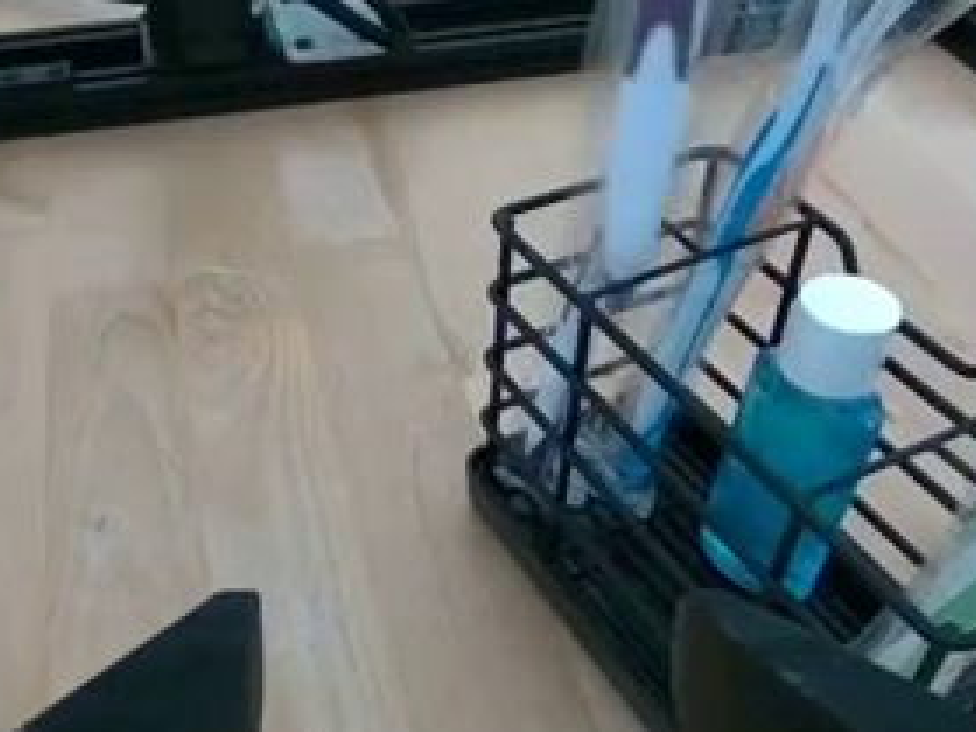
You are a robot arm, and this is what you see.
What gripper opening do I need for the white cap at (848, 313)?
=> I'd estimate 2.2 centimetres.
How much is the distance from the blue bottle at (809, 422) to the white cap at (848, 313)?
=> It's about 2.7 centimetres.
